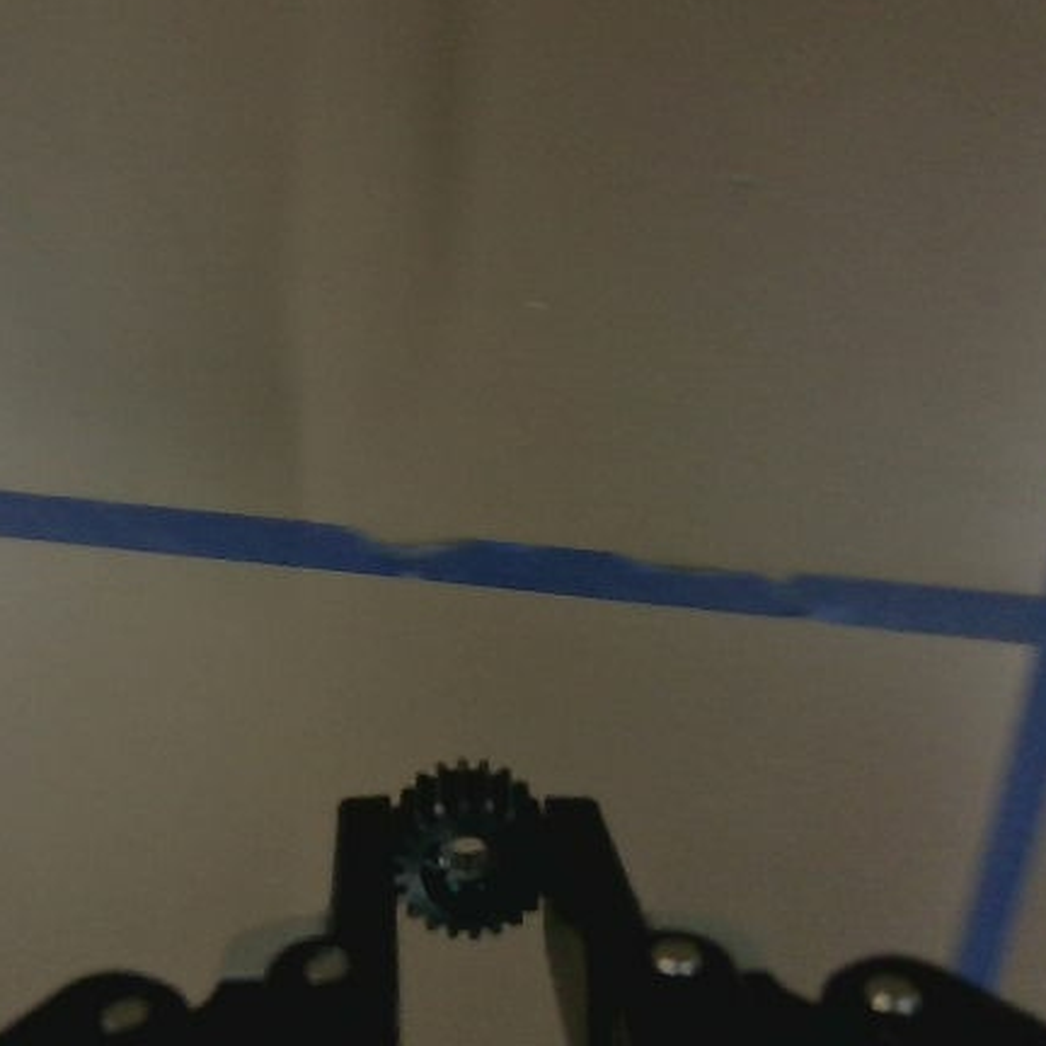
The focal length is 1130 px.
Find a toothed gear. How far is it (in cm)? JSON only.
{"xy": [468, 822], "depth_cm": 15.6}
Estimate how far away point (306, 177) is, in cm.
19.9
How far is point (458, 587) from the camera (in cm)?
22.2
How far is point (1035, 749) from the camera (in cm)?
22.1
